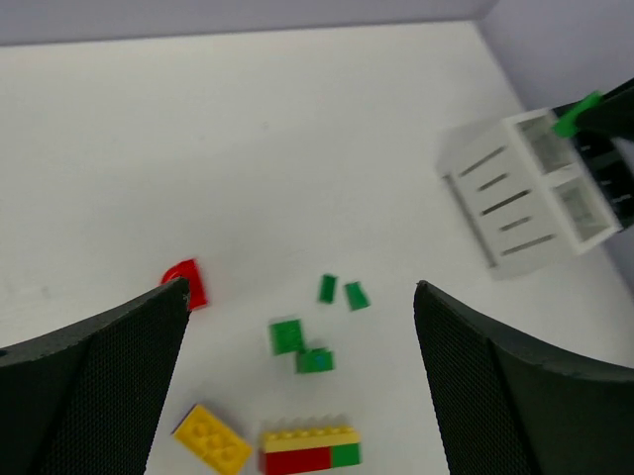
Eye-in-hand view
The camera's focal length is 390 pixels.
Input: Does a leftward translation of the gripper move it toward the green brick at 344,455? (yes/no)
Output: no
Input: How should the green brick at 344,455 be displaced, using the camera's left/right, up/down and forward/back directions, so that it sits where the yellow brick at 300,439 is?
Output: 42 mm to the left / 21 mm up / 11 mm back
